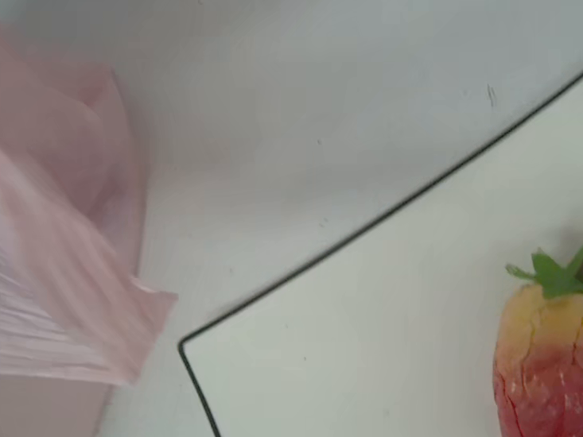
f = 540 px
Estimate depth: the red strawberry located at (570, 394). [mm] Its depth is about 146 millimetres.
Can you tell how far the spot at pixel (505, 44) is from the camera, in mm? Depth: 242 millimetres.
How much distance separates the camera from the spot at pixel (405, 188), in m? I'd say 0.243 metres.
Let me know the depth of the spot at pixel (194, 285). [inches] About 11.1 inches from the camera.
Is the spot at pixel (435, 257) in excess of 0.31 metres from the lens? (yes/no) no
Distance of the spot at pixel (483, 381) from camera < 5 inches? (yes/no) no
